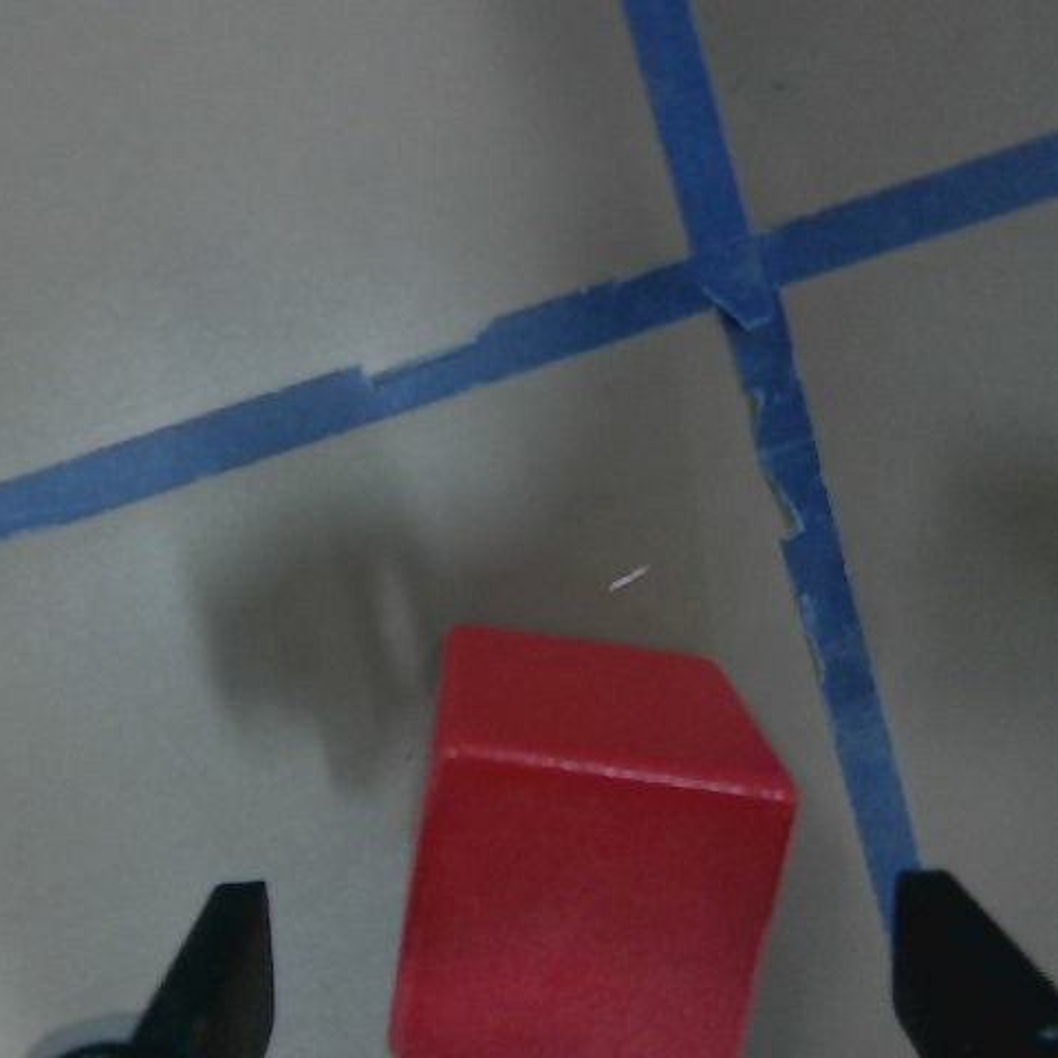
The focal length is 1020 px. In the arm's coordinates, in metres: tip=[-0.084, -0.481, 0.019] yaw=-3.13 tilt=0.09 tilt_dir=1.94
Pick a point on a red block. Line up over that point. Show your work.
Red block: pixel (591, 860)
Spot straight below the gripper: (574, 899)
Gap right in the image ≈ 0.000 m
Gap up in the image ≈ 0.019 m
Image right, in the arm's axes = (cos(yaw), sin(yaw)) = (cos(-3.13), sin(-3.13)) = (-1.000, -0.012)
Image up, in the arm's axes = (-sin(yaw), cos(yaw)) = (0.012, -1.000)
Move = gap right × image right + gap up × image up = 0.000 × (-1.000, -0.012) + 0.019 × (0.012, -1.000) = (0.000, -0.019) m
Goal = tip + move = (-0.084, -0.481) + (0.000, -0.019) = (-0.084, -0.500) m
Distance to move = √(0.000² + (-0.019)²) = 0.019 m
Lined up before the move (within 0.02 m)? 0.019 < 0.02, so yes
